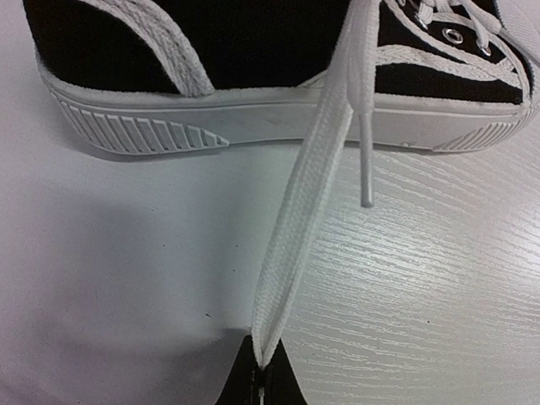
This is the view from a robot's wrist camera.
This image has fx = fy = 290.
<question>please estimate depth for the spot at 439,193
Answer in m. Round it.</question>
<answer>0.11</answer>
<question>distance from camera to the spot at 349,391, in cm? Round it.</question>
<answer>10</answer>
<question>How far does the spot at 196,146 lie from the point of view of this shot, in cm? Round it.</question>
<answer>10</answer>
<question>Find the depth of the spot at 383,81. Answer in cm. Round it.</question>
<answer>7</answer>
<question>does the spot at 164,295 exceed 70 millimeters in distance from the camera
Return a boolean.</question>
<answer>true</answer>
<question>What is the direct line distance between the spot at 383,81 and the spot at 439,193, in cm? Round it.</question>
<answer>6</answer>
